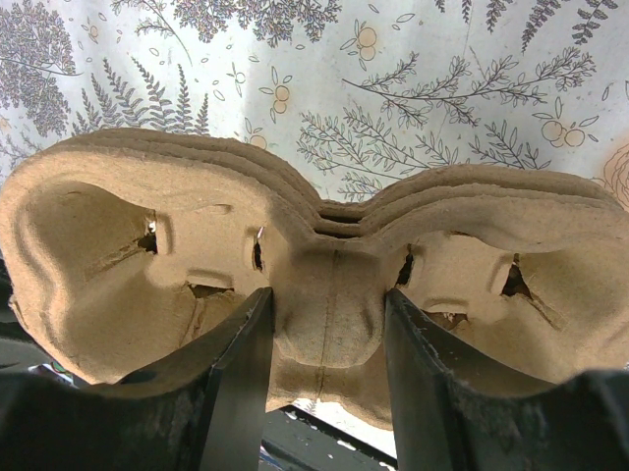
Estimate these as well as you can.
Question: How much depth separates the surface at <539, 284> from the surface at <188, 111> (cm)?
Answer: About 15.3cm.

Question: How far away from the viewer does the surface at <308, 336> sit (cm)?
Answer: About 14.0cm.

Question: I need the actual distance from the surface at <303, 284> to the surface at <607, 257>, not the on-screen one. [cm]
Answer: About 9.1cm.

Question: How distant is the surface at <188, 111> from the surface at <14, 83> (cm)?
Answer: About 19.5cm.

